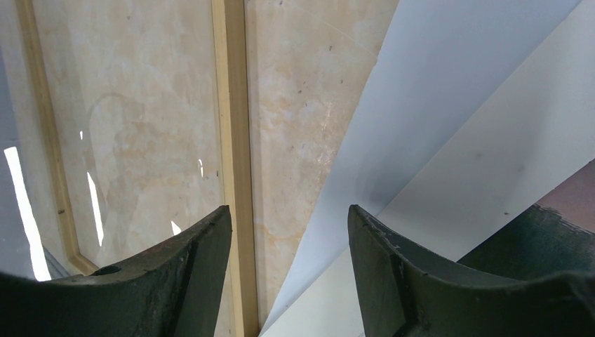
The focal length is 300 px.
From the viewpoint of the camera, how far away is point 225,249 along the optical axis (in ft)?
0.44

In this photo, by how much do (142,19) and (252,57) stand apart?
0.437 ft

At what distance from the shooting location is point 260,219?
0.685ft

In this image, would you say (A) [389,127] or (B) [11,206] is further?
(B) [11,206]

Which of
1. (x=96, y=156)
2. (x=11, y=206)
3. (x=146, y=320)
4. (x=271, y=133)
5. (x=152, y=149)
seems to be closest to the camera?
(x=146, y=320)

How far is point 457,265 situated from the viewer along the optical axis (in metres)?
0.08

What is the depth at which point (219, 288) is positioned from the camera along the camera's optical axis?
0.404ft

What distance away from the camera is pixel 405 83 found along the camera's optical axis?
0.13 m

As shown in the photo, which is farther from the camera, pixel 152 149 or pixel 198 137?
pixel 152 149

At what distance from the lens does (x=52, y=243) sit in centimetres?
55.7

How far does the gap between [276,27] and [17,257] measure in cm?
81.5

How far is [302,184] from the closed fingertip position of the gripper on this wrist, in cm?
3.5

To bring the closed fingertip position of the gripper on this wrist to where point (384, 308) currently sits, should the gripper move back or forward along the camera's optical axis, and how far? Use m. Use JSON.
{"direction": "back", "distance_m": 0.057}

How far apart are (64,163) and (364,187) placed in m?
0.47

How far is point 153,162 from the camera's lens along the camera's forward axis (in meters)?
0.28

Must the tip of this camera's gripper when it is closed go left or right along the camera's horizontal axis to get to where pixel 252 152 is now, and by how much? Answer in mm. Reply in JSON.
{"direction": "left", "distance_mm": 26}

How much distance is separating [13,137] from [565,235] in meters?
0.83

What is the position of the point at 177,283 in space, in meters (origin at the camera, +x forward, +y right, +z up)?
(0.080, -0.032, -0.030)

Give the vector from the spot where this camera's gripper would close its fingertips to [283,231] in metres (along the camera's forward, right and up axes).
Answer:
(0.048, -0.005, -0.019)

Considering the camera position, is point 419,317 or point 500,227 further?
point 500,227

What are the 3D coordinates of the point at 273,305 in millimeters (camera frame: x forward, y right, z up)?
(216, -18, -97)

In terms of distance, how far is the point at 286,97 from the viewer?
0.579 ft

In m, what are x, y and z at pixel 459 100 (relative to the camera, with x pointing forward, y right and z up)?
(0.122, 0.066, 0.029)

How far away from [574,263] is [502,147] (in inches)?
1.91

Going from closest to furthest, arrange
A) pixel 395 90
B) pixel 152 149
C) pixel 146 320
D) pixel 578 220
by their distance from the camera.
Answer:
pixel 146 320 < pixel 578 220 < pixel 395 90 < pixel 152 149

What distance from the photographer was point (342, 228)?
16.8 centimetres

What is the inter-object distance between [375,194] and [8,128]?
0.76 meters
